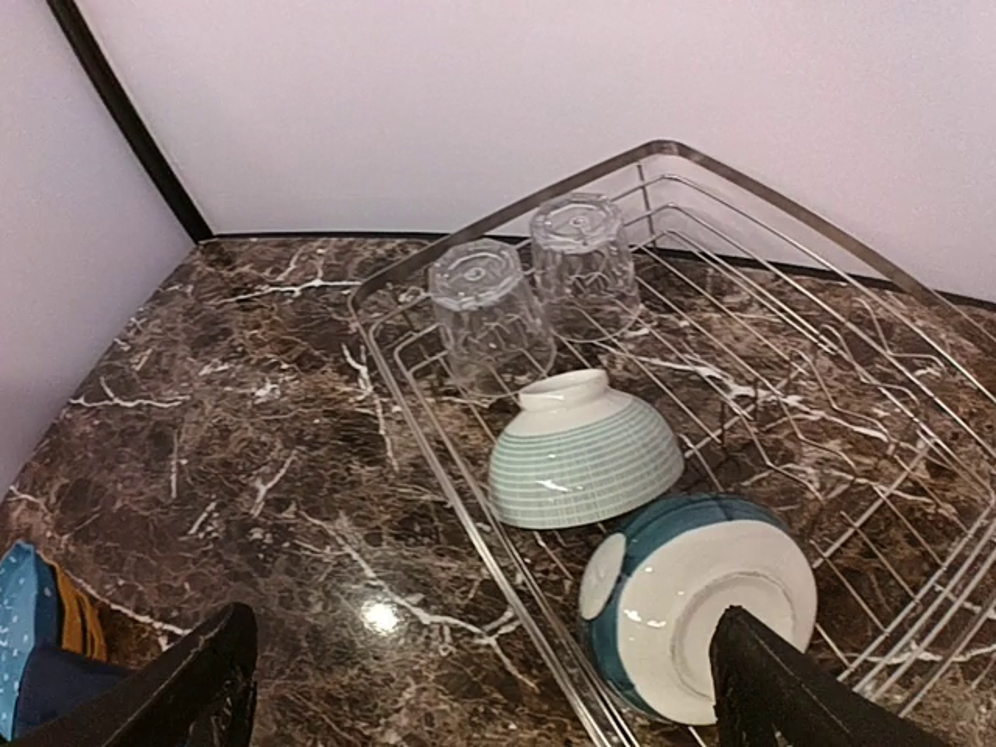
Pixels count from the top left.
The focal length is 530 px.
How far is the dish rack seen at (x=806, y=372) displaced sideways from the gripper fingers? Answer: 251 millimetres to the right
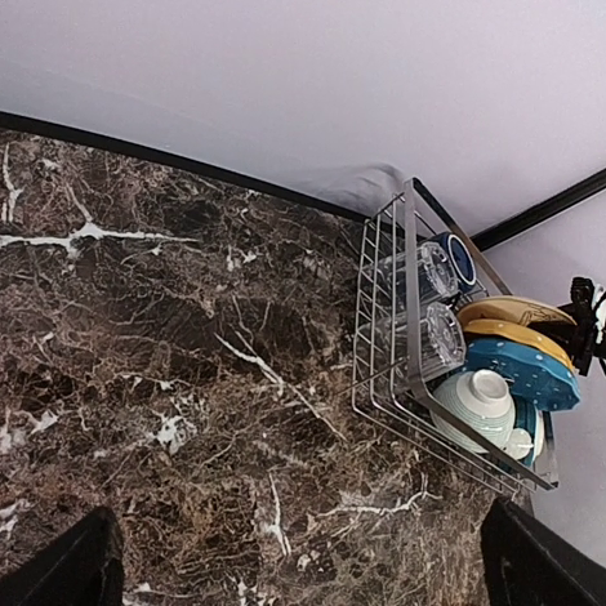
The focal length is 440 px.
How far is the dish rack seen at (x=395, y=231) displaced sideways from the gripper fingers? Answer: 112 millimetres to the right
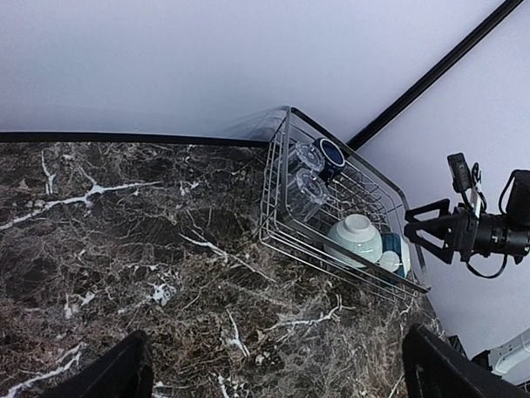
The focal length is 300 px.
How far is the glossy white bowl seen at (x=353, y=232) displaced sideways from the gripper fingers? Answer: 136 millimetres to the right
